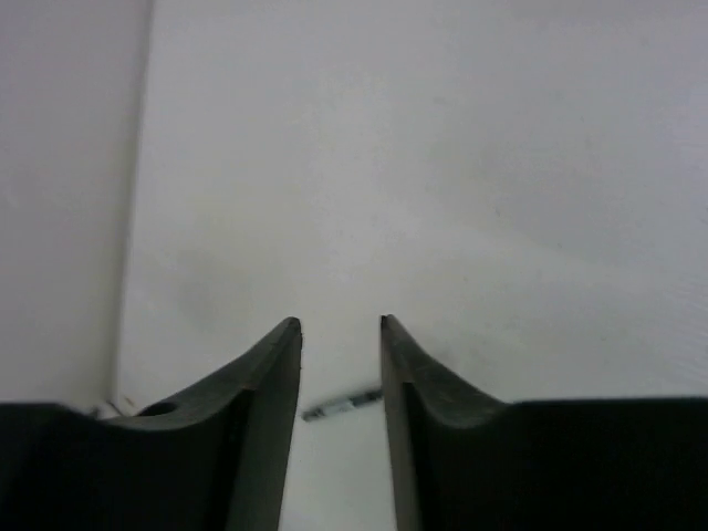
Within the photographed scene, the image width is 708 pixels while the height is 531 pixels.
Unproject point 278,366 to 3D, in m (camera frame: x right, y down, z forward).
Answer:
(-0.019, 0.024, 0.106)

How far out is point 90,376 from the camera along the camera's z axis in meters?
0.576

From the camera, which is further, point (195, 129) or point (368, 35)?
point (195, 129)

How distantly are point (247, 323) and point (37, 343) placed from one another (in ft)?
1.024

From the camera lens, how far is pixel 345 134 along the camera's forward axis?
0.313m

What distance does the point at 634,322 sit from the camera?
0.683 ft

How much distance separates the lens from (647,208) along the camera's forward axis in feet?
0.667

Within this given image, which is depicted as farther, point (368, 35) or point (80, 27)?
point (80, 27)

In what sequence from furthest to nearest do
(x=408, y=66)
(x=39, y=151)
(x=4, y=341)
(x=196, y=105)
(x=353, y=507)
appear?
(x=4, y=341)
(x=39, y=151)
(x=196, y=105)
(x=353, y=507)
(x=408, y=66)

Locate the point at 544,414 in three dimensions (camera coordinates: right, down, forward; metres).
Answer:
(0.014, 0.011, 0.033)

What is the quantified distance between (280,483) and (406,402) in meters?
0.051

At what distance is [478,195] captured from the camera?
0.254 meters

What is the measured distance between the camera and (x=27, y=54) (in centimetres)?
42.5

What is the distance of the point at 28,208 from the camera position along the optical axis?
18.29 inches

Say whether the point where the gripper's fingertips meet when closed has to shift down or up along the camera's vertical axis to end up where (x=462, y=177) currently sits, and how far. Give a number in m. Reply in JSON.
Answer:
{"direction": "up", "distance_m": 0.073}

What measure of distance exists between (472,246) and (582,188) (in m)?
0.065

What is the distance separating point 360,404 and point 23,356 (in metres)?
0.442

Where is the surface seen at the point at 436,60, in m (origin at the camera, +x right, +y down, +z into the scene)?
(0.049, -0.128, 0.267)

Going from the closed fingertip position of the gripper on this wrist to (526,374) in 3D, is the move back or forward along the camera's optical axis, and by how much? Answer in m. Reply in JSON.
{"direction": "forward", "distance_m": 0.091}

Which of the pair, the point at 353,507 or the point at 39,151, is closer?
the point at 353,507

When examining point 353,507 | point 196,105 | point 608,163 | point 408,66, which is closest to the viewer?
point 608,163

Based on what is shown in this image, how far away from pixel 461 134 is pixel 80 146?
1.430 feet

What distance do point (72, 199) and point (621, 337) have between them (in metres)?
0.545

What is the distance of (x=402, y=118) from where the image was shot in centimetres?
28.4

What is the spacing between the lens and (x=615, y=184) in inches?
8.31

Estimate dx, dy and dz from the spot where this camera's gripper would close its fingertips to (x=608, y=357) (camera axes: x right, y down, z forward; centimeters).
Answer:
(13.1, 2.5, 6.6)

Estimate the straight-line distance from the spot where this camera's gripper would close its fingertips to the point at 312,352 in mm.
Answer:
198
